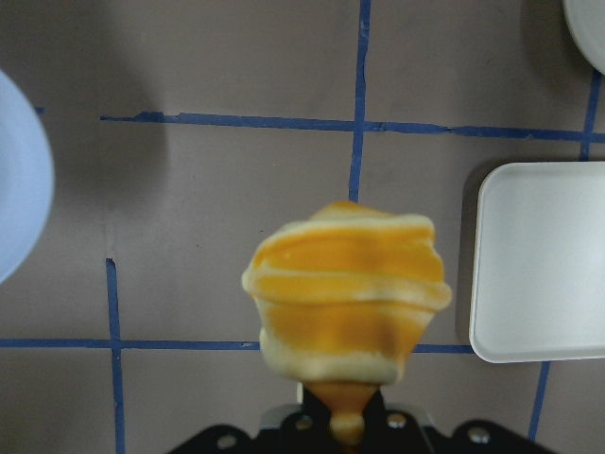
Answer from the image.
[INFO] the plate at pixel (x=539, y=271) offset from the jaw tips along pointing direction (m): 0.313
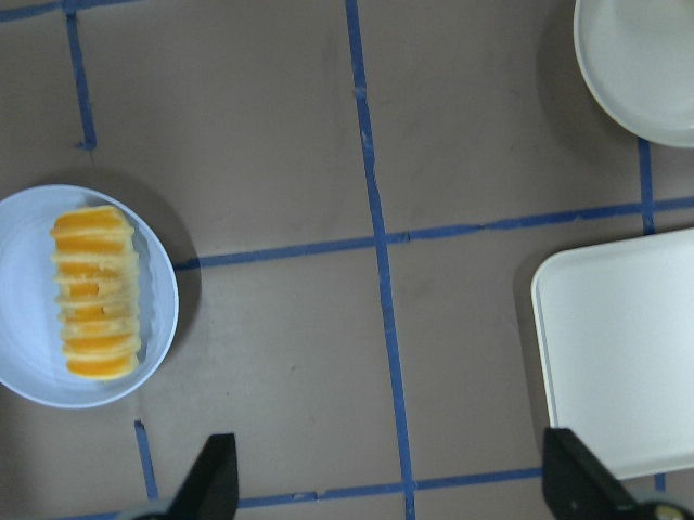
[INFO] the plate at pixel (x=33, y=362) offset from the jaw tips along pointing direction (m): 0.289
